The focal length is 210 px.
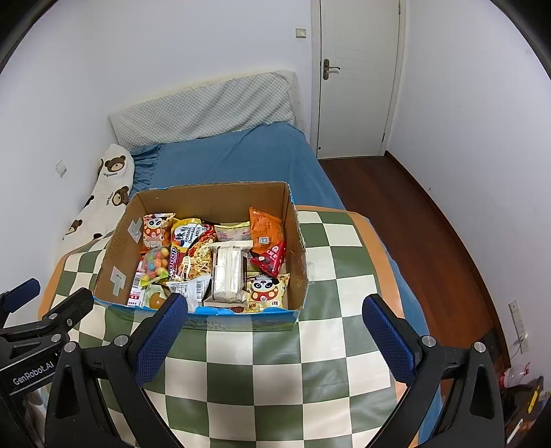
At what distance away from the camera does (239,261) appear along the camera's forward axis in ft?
1.10

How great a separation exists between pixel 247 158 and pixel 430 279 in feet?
4.65

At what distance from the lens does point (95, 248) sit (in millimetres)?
418

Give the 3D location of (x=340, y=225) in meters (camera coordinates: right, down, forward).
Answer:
(0.157, -0.017, 0.481)

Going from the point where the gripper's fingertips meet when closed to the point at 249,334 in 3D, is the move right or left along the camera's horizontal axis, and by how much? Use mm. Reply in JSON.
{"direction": "left", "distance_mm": 40}

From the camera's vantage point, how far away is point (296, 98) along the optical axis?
1.42m

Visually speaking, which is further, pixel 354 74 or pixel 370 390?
pixel 354 74

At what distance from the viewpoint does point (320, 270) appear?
39.4 cm

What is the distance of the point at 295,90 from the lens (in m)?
1.37

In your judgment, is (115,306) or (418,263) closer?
(115,306)

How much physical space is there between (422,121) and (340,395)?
1.99 metres

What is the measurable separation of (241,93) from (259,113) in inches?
8.67

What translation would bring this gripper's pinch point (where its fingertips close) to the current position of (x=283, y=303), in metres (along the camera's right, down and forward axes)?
(0.014, 0.072, 0.187)

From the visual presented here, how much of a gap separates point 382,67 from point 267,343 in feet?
6.82

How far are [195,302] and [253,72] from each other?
1.58 metres

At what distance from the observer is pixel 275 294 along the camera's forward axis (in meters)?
0.32

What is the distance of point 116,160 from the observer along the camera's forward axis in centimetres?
110.6

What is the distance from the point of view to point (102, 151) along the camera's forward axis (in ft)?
3.71

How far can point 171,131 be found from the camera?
4.557 ft

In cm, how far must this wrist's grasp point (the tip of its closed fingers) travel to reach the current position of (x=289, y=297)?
22.1

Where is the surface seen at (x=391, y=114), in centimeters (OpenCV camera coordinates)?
(114.6, -114.7, 161.8)

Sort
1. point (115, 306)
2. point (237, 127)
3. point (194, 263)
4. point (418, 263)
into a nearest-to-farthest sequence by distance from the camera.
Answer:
point (115, 306) < point (194, 263) < point (418, 263) < point (237, 127)

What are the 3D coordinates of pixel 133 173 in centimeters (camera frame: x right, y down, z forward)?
(-94.5, -39.9, 117.8)

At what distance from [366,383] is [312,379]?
9.4 centimetres

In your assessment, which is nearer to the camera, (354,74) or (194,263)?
(194,263)

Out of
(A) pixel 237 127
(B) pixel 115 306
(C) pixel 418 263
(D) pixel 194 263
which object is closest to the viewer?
(B) pixel 115 306

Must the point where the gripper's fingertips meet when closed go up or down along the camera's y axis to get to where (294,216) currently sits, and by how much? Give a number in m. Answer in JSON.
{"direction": "up", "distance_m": 0.063}
